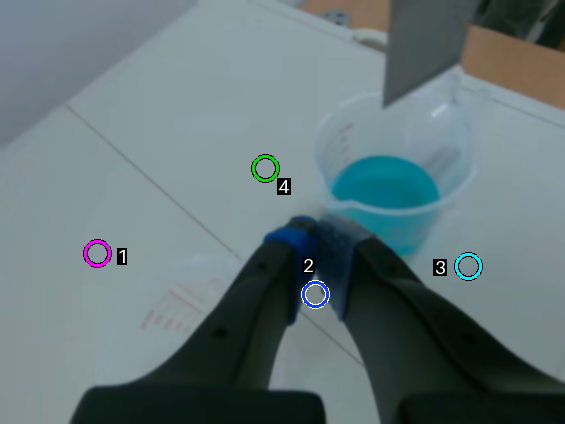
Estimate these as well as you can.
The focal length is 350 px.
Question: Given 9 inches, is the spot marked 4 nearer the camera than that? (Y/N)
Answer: N.

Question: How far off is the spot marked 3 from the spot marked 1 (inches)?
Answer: 11.7 inches.

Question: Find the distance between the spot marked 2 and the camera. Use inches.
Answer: 9.8 inches.

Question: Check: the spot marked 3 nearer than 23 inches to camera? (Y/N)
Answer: Y.

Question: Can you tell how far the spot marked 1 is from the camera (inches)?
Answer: 11.8 inches.

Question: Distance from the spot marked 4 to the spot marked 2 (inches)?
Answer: 4.9 inches.

